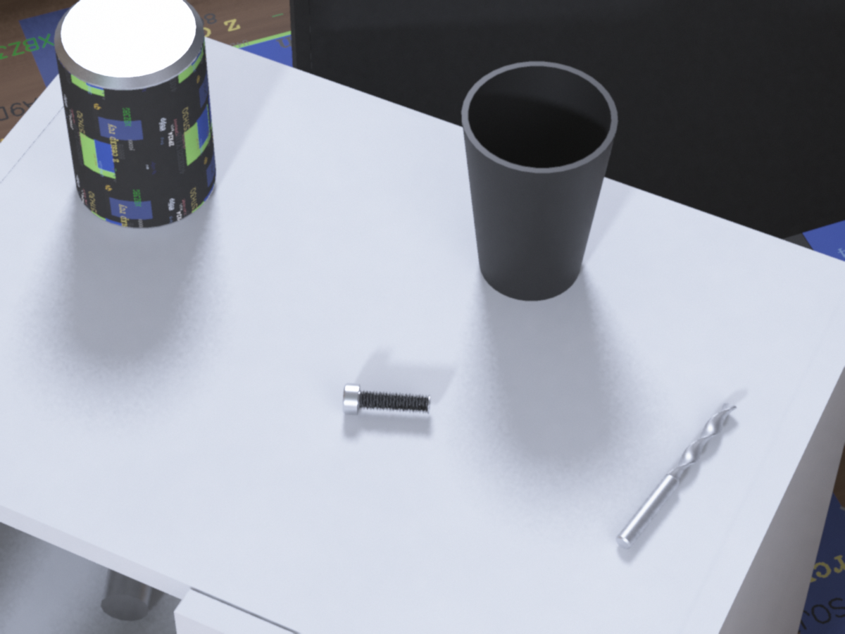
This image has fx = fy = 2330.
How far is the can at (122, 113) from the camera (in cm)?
117.3
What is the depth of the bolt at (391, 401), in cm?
113.8
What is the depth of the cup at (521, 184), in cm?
122.0
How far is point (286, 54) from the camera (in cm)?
191.1
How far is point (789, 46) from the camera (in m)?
1.508
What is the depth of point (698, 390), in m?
1.148
